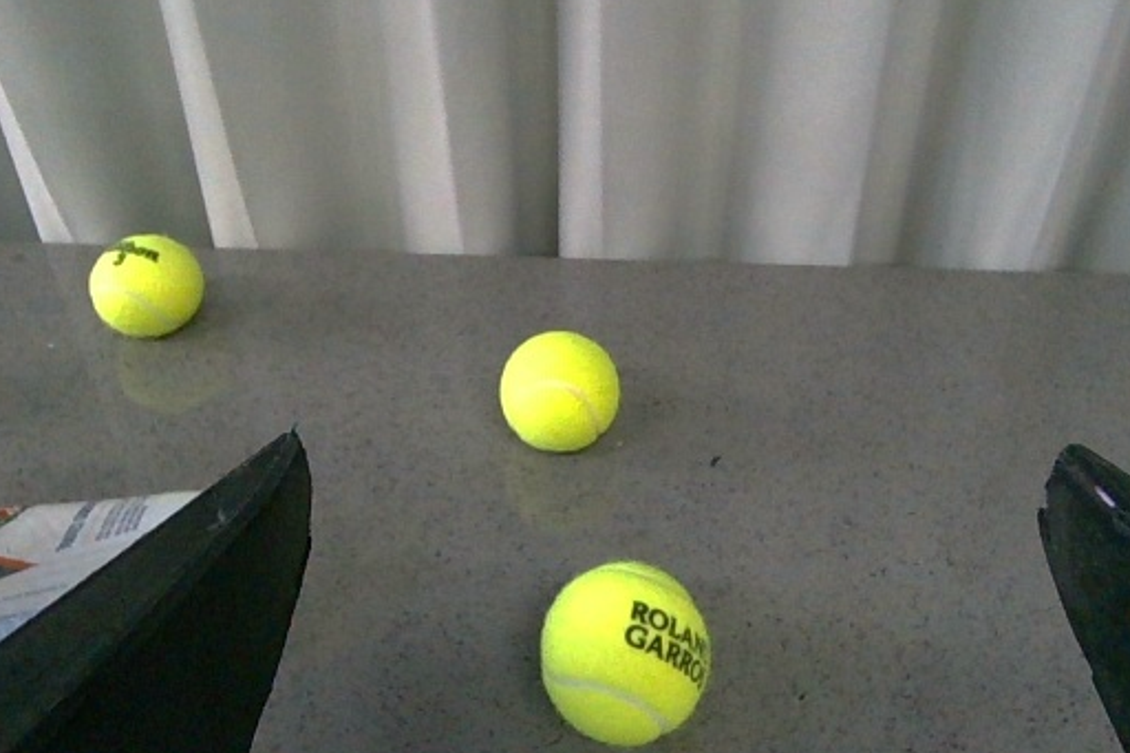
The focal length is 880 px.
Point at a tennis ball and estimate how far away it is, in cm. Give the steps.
Position in the image: (625, 648)
Endpoints: (541, 653), (709, 653)
Size in pixels = 709 - 541 = 168 px
Real size ≈ 6.5 cm
Depth = focal length · real size / size in pixels = 880 · 6.5 / 168 = 34.0 cm
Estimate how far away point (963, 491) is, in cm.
48.5
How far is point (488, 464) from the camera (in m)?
0.50
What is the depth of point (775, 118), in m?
0.66
